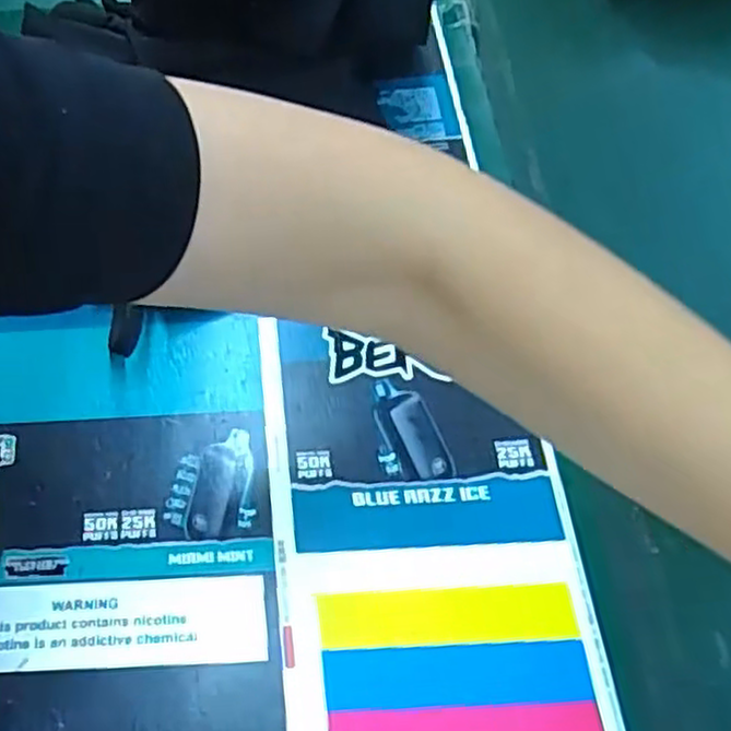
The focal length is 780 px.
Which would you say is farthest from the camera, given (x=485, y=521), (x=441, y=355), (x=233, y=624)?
(x=485, y=521)

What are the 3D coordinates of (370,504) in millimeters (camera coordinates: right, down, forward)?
(-1, 74, 435)

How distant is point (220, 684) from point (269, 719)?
2.8 centimetres

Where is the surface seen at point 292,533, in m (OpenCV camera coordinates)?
(-0.042, 0.089, 0.421)

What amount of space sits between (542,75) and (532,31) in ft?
0.123

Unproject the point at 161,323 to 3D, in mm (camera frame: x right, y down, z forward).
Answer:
(-128, -26, 467)

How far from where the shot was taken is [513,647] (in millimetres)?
411

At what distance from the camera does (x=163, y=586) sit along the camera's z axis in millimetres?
399

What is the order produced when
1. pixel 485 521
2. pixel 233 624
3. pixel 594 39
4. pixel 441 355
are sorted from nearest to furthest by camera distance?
pixel 441 355 < pixel 233 624 < pixel 485 521 < pixel 594 39

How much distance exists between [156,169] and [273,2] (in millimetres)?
293

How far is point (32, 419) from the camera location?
0.426 m

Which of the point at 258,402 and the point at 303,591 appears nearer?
the point at 303,591

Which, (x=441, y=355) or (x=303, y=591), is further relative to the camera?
(x=303, y=591)

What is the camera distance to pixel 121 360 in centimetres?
44.5

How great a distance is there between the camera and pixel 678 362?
265mm

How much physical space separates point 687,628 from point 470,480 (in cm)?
12.7

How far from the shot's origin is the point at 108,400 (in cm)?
44.0

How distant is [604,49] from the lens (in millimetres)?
641

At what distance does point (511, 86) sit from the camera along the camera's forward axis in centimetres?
57.3

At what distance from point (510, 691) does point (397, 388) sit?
0.163m

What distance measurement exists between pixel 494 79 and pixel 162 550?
0.399 metres

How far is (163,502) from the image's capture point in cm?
41.8

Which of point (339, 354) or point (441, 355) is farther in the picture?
point (339, 354)
